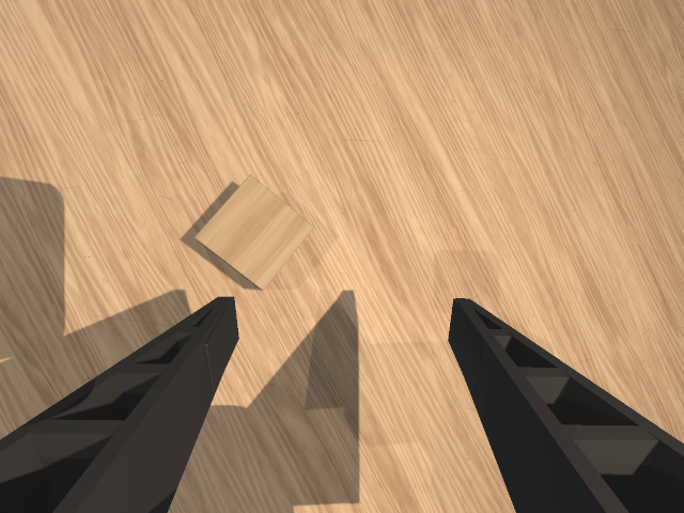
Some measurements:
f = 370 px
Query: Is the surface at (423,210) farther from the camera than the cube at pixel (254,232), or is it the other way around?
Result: the surface at (423,210)
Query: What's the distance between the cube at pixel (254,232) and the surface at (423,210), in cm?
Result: 12.0 centimeters
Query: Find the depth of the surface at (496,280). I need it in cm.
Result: 25.9 centimeters
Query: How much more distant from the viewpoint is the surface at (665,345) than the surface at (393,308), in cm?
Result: 5.1 centimeters
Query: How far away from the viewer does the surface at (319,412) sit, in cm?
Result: 22.3 centimeters
